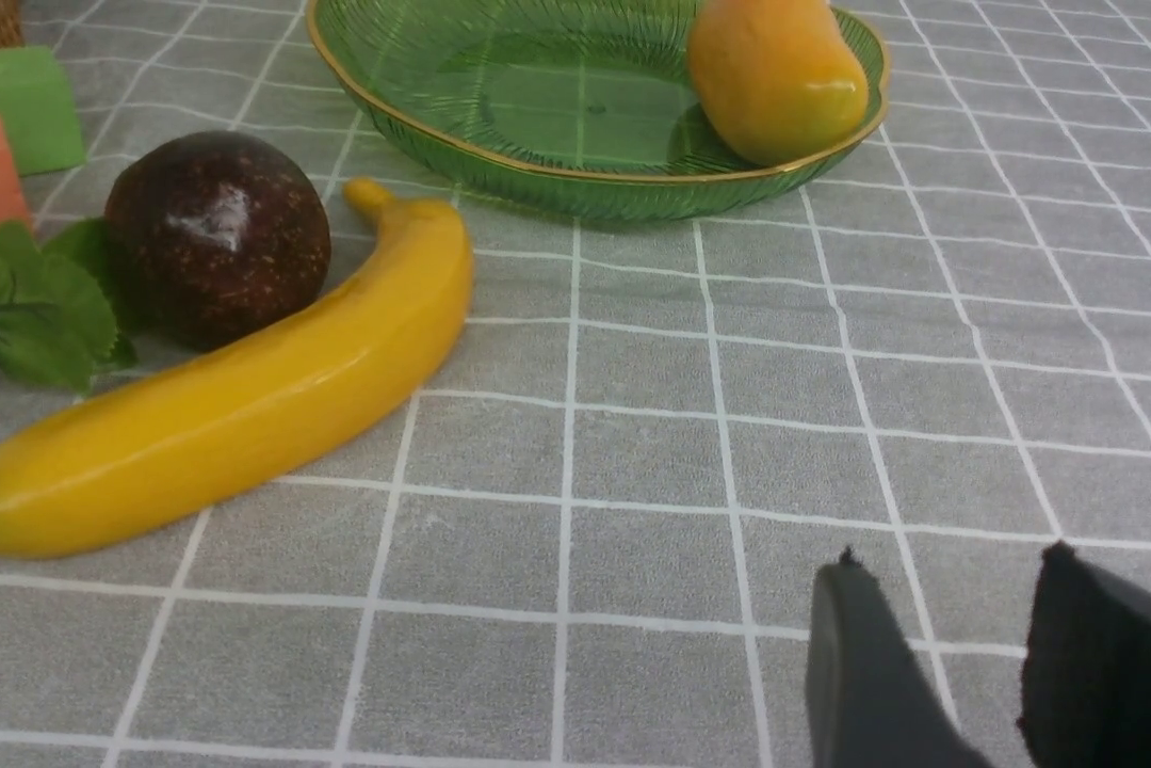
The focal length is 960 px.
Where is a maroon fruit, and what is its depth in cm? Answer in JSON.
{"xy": [217, 235], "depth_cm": 28.0}
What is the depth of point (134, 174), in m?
0.287
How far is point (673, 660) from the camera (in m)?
0.243
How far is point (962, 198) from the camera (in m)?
0.425
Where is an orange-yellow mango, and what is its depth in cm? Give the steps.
Position in the image: (775, 74)
Opposite edges: (700, 103), (844, 39)
Span in pixels = sqrt((844 - 700)^2 + (103 - 39)^2) = 158 px
Physical span ≈ 6.5 cm
Depth = focal length * physical span / span in pixels = 960 * 6.5 / 158 = 39.5 cm
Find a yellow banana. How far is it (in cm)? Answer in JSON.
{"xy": [217, 415], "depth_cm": 25.1}
